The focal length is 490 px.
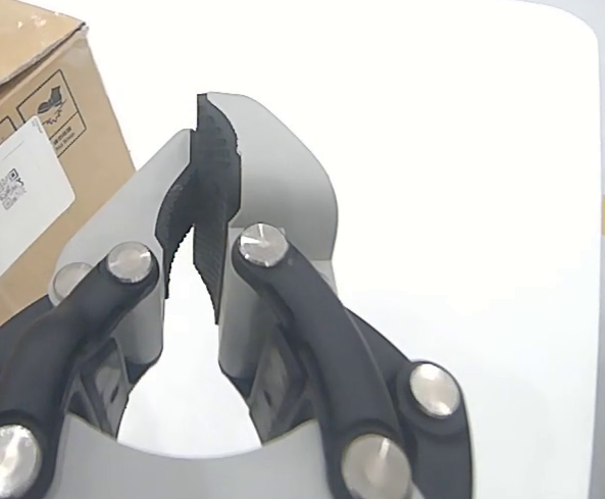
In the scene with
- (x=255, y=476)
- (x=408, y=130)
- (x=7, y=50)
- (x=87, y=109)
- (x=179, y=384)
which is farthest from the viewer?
(x=408, y=130)

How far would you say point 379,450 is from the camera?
7.2 cm

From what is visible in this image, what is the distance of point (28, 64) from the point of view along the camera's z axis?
0.213 meters

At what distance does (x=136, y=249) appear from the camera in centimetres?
8.7

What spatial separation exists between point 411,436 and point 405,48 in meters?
0.443

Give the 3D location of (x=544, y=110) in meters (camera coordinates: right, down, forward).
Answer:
(0.198, -0.113, 0.427)

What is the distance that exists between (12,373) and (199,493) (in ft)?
0.098

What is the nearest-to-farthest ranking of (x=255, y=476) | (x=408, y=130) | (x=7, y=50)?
1. (x=255, y=476)
2. (x=7, y=50)
3. (x=408, y=130)

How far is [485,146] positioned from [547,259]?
98 mm

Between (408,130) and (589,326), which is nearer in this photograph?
(589,326)

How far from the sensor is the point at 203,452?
11.69 inches

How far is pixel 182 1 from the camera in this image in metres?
0.494

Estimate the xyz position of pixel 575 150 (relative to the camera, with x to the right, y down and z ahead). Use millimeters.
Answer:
(209, -76, 409)

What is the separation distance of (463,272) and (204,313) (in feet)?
0.569

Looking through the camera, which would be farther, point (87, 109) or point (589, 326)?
point (589, 326)

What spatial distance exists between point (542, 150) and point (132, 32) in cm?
39.8

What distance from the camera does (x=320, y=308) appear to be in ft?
0.276

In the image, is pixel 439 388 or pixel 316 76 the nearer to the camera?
pixel 439 388

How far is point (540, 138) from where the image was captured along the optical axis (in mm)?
413

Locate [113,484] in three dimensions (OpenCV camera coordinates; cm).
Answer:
(-2.4, 3.0, 6.5)

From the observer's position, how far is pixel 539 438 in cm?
31.3

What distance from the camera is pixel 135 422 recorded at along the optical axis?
11.80 inches

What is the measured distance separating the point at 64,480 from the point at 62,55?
0.230m
